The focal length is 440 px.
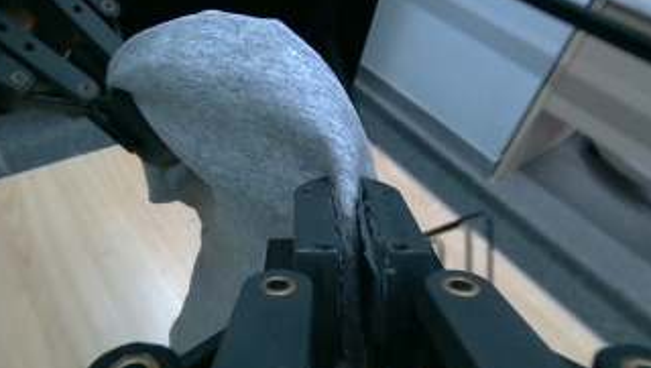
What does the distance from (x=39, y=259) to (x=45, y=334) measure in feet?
0.295

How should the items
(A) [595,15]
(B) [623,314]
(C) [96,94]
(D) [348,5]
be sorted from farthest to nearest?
(D) [348,5] → (B) [623,314] → (A) [595,15] → (C) [96,94]

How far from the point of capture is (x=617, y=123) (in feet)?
4.181

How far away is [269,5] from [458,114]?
777mm

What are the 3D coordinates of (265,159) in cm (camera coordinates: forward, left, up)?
(12.0, 1.6, 0.7)

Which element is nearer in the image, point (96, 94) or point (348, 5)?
point (96, 94)

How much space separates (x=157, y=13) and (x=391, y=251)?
1396 mm

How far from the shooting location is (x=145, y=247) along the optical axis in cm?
48.0

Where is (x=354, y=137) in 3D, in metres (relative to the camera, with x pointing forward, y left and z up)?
(0.115, -0.007, 0.012)

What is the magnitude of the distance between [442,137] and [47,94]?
64.54 inches

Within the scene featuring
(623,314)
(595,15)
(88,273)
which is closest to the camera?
(88,273)

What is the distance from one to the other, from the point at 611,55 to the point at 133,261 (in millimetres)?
1315

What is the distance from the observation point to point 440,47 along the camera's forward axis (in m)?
1.596

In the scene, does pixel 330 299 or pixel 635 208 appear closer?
pixel 330 299

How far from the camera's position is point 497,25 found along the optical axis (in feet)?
4.615

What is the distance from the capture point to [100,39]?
0.657 ft

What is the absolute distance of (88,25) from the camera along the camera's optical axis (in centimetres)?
19.9

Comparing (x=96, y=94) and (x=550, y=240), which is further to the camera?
(x=550, y=240)

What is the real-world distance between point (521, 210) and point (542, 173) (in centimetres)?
26.1

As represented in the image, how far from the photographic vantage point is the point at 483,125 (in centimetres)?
157.9

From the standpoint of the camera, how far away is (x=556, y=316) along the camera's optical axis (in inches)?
20.10

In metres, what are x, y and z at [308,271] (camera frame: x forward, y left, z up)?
(0.077, 0.003, -0.015)

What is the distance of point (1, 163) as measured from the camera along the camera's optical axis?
1287 mm
